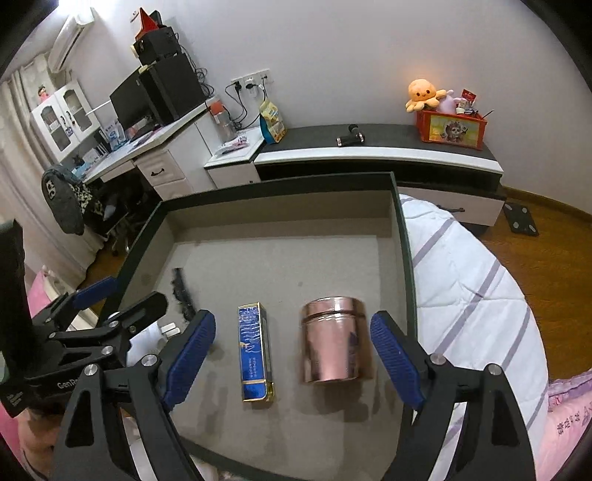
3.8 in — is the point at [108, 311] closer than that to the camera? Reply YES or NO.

NO.

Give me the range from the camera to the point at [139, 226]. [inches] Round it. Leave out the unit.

66

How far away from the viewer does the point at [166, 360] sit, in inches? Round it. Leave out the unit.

3

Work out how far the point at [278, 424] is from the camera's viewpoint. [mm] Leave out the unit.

131

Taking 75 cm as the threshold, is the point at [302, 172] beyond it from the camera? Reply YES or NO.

YES.

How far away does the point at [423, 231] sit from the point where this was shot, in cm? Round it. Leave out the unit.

20

